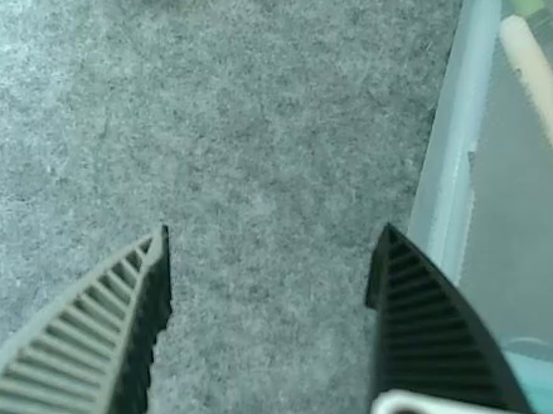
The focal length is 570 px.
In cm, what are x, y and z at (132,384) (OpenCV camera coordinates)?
(-2.4, 2.9, 9.4)

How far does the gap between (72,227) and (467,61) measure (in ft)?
0.554

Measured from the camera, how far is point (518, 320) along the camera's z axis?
0.223 meters

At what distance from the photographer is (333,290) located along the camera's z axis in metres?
0.224

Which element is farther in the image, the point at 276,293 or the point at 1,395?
the point at 276,293

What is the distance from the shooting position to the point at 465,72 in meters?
0.227

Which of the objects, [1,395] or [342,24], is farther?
[342,24]

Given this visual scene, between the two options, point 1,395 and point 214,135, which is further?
point 214,135

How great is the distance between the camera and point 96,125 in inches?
8.74

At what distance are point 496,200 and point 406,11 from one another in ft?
0.275

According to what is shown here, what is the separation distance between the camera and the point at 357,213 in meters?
0.227

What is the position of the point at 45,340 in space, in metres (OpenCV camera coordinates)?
(-0.038, 0.022, 0.093)

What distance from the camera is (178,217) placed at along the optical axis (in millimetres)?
222

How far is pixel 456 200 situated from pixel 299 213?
5.9cm

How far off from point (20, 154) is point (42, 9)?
0.060 metres

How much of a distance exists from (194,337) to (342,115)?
0.105 metres

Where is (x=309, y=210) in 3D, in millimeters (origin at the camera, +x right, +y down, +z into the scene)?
(13, 1, 226)

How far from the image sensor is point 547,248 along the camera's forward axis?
0.230 meters

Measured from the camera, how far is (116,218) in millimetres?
221

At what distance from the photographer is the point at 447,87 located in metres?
0.230

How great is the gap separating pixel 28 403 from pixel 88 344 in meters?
0.014
